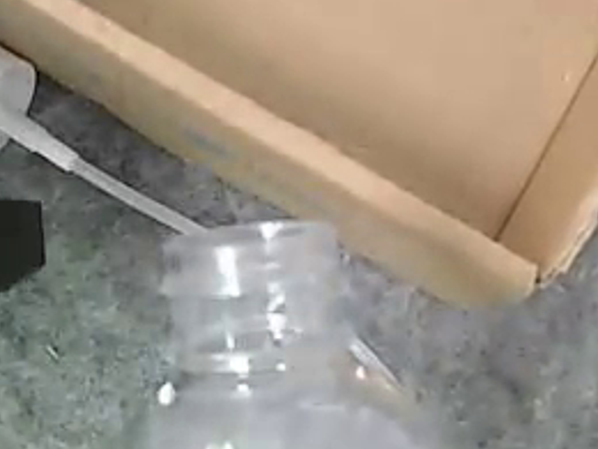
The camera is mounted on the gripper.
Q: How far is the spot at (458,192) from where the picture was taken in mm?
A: 227
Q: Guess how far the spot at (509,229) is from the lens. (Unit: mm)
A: 218
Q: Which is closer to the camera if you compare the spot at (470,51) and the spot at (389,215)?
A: spot at (389,215)
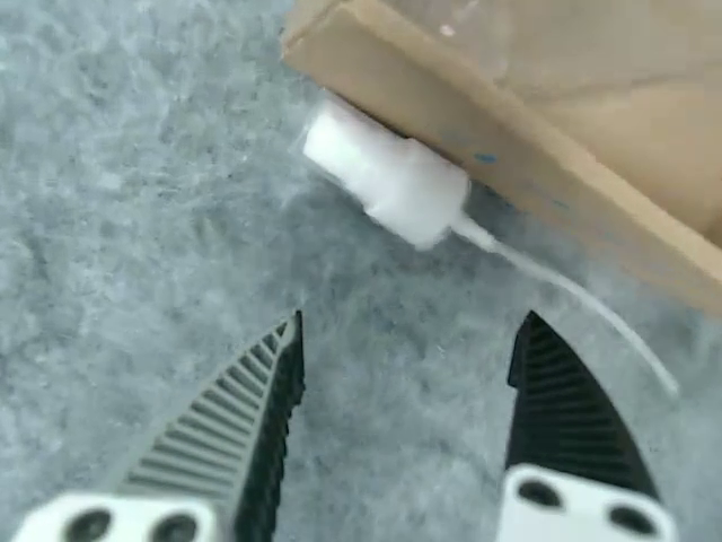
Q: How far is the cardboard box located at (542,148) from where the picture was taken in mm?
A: 89
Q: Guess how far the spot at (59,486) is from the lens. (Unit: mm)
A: 137
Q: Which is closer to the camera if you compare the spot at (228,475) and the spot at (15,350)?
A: spot at (228,475)
